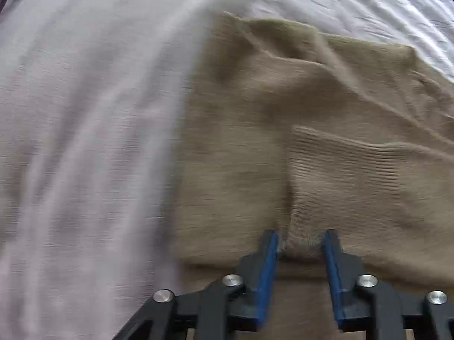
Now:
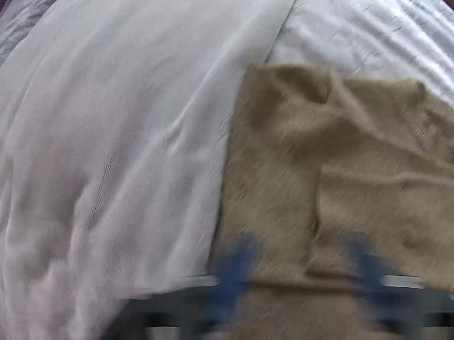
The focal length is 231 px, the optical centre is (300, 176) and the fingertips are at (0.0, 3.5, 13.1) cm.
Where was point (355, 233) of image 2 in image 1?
[337, 210]
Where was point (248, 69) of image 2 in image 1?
[217, 19]
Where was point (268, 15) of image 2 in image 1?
out of view
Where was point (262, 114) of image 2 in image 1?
[229, 67]
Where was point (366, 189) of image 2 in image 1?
[350, 156]
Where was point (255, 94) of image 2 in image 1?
[222, 46]
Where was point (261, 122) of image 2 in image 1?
[227, 76]
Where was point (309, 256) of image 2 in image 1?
[283, 236]
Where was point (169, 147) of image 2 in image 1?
[121, 105]
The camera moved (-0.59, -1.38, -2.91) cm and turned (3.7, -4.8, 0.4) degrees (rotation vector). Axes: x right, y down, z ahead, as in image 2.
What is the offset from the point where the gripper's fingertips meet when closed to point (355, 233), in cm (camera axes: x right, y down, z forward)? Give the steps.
In image 1: (337, 210)
Lens distortion: small
Corrected for the turn = (337, 210) rotated by (-3.7, 4.8, -0.4) degrees = (358, 226)
Parallax in y = 226 - 233 = -7 px, too small to triangulate
Estimated depth ≈ 15.8 cm
Right of the camera ≈ 3.9 cm
Down from the camera ≈ 4.1 cm
From the fingertips = (right, down, depth) - fingertips = (3.9, 4.1, 15.8) - (0.0, 3.5, 13.1) = (3.9, 0.6, 2.7) cm
Is that point where the fingertips would close? no
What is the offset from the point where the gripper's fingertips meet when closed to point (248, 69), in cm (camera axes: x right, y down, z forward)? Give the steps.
In image 1: (217, 19)
Lens distortion: too large to triangulate
Estimated depth ≈ 17.2 cm
Right of the camera ≈ -4.2 cm
Down from the camera ≈ -8.8 cm
From the fingertips = (right, down, depth) - fingertips = (-4.2, -8.8, 17.2) - (0.0, 3.5, 13.1) = (-4.2, -12.3, 4.1) cm
Is that point where the fingertips would close? no
